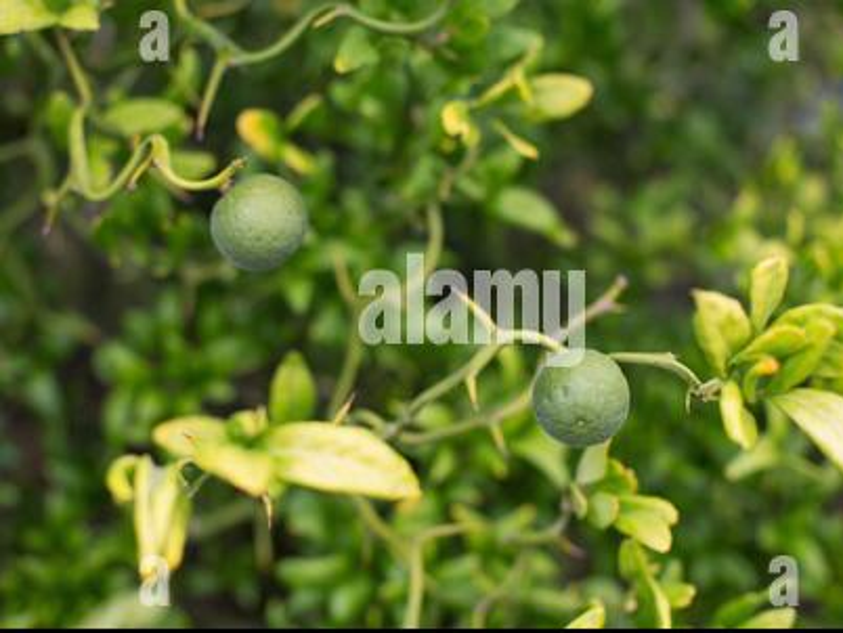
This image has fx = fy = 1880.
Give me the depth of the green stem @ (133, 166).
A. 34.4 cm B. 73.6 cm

B

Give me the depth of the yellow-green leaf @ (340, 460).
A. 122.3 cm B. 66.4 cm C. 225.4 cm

B

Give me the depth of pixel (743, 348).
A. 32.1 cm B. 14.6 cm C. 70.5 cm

C

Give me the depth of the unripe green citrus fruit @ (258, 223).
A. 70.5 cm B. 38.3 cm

A

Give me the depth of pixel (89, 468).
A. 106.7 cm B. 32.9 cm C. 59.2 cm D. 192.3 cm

A

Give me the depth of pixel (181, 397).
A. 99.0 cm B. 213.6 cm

A

